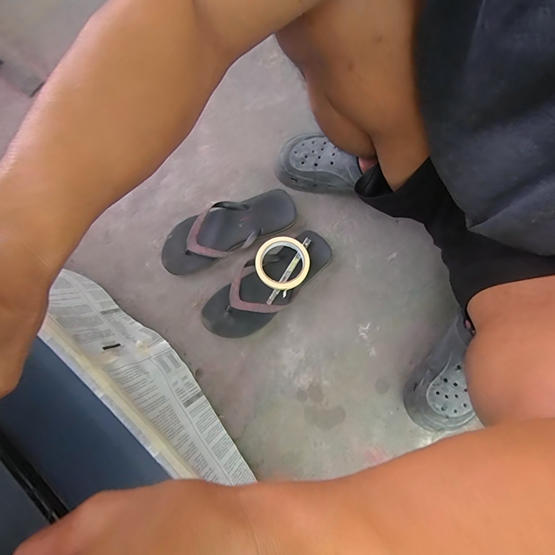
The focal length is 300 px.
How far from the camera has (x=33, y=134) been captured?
0.182m

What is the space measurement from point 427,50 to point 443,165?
0.339 ft

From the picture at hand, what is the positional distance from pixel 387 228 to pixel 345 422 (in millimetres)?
378

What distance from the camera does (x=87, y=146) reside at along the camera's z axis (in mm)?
191

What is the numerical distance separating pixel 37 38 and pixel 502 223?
3.340ft

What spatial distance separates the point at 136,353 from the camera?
45.5 centimetres

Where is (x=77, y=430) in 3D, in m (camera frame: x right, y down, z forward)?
(-0.213, 0.164, 0.322)

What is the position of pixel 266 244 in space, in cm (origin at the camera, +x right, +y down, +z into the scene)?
(-2.1, -6.1, 55.8)

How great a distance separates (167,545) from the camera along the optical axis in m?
0.124

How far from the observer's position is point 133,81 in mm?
200

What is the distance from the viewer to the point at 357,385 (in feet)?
1.787

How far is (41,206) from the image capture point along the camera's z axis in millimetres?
179

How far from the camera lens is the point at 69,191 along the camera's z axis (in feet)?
0.617

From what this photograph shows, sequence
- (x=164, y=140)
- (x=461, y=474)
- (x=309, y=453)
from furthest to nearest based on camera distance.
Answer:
(x=309, y=453) → (x=164, y=140) → (x=461, y=474)

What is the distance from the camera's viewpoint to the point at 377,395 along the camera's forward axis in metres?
0.543

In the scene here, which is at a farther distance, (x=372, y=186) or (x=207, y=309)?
(x=207, y=309)

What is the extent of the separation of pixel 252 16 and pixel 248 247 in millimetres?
388

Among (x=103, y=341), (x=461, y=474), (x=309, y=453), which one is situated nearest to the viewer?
(x=461, y=474)

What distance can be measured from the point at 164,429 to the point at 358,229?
0.483 metres

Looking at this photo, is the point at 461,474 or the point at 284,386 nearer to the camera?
the point at 461,474

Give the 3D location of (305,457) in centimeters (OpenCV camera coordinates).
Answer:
(4.9, 31.5, 52.7)

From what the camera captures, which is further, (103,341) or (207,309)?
(207,309)

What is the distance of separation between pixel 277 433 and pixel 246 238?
0.359m
